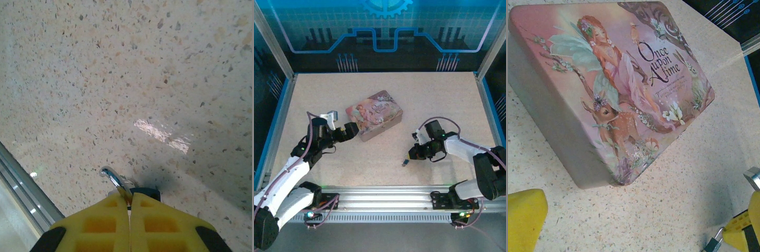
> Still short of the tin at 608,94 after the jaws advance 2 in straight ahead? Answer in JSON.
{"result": true}
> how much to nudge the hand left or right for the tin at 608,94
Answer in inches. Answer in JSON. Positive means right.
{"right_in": -1.5}
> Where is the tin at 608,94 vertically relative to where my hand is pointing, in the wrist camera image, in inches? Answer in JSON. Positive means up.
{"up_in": 0.4}
